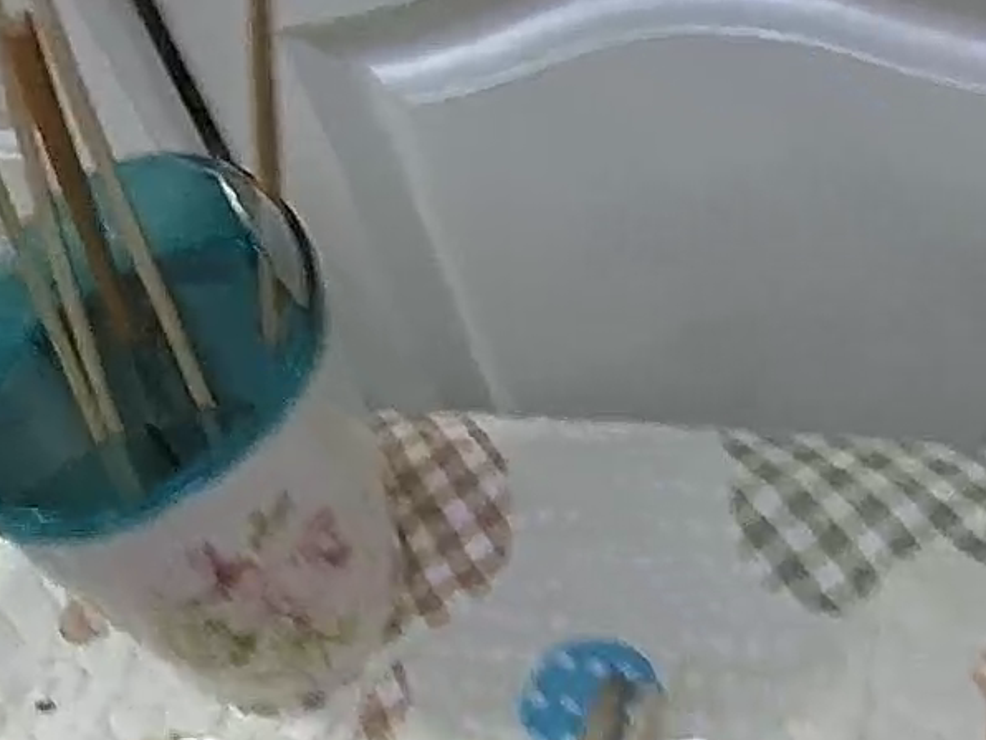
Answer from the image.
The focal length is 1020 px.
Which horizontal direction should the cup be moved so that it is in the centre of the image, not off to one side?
right
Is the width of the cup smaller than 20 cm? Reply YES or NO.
YES
